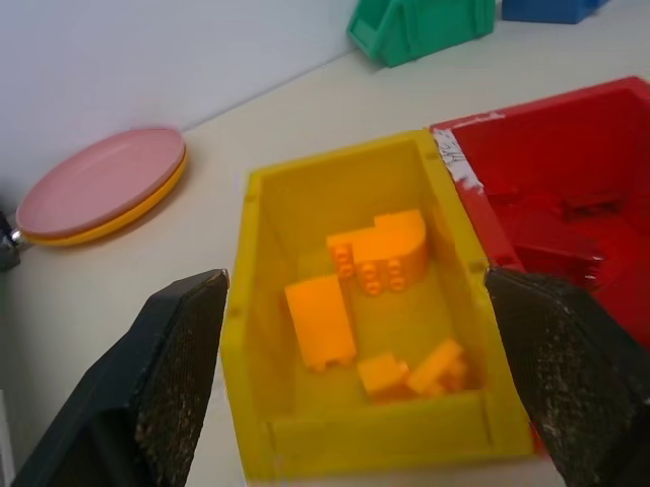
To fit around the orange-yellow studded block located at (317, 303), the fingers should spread 3 centimeters.
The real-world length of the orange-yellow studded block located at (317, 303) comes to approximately 5 centimeters.
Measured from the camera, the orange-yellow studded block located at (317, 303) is 22 centimeters away.
